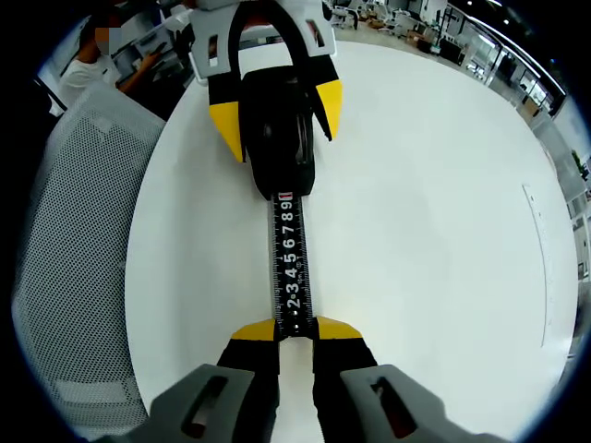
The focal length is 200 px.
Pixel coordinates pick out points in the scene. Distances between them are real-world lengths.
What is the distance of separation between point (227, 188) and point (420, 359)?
0.722 feet

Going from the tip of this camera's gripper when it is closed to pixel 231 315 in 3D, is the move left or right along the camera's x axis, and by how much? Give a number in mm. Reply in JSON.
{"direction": "left", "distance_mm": 53}

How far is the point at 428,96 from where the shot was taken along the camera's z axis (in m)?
0.21

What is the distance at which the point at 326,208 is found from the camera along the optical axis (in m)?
0.15

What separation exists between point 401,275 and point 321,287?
0.06 meters

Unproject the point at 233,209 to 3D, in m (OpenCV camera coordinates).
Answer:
(-0.054, -0.015, 0.156)

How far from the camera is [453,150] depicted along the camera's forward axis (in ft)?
0.56

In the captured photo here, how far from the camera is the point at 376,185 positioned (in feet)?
0.52

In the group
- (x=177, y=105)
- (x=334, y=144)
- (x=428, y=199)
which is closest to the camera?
(x=428, y=199)

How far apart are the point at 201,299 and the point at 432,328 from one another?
0.609ft

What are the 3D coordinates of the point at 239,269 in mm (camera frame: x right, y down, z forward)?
(-44, 31, 140)

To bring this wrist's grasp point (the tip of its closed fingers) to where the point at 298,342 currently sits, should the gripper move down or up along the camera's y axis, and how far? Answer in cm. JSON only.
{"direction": "down", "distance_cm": 1.8}

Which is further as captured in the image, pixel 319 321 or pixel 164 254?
pixel 164 254

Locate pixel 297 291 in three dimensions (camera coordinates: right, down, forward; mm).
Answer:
(0, 40, 120)

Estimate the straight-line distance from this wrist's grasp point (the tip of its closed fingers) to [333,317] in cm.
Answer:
2.1

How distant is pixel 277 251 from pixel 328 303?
5.1cm

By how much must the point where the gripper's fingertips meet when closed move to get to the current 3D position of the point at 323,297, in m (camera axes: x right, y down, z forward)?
(0.014, -0.013, 0.004)

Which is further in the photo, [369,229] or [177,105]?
[177,105]

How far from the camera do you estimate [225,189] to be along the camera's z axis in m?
0.16

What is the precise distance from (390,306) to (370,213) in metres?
0.07

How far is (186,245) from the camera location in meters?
0.15

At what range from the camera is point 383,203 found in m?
0.15

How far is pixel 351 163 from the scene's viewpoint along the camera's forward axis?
0.17 meters

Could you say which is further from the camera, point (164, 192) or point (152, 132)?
point (152, 132)

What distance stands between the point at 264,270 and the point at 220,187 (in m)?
0.09

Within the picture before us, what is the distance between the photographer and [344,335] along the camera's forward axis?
0.08 meters

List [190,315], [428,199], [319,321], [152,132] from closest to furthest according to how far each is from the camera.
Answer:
[319,321]
[190,315]
[428,199]
[152,132]
